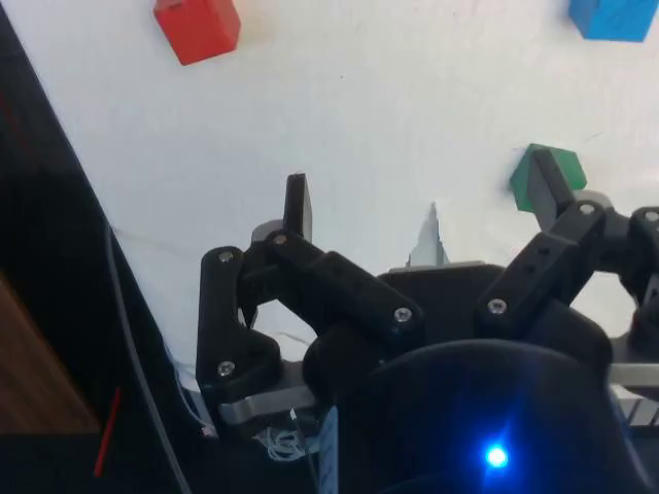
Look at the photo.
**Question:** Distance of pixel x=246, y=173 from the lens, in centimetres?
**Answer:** The depth is 66.8 centimetres.

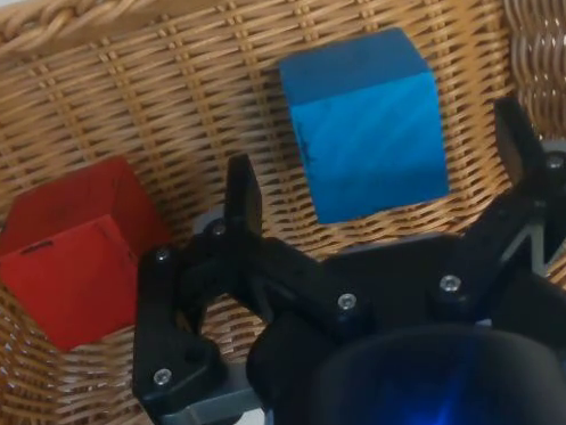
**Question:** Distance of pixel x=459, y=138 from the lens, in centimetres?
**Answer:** The depth is 30.3 centimetres.

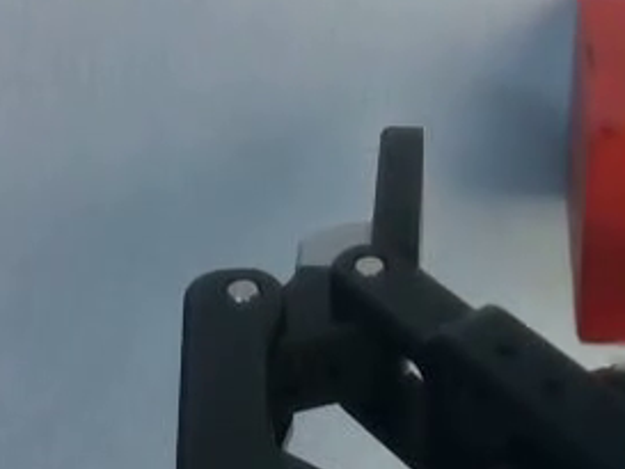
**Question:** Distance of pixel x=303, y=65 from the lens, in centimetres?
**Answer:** The depth is 28.7 centimetres.

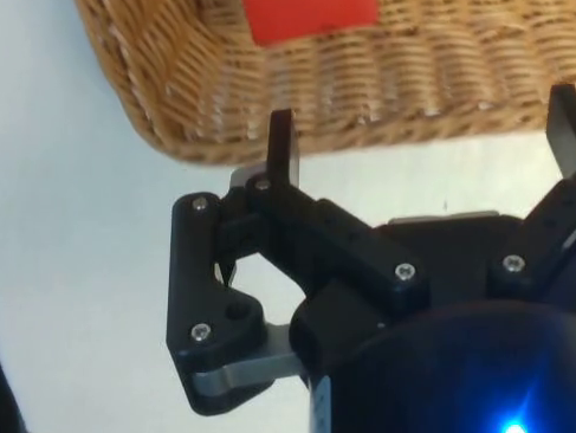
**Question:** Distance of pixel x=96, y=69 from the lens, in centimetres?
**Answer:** The depth is 36.2 centimetres.

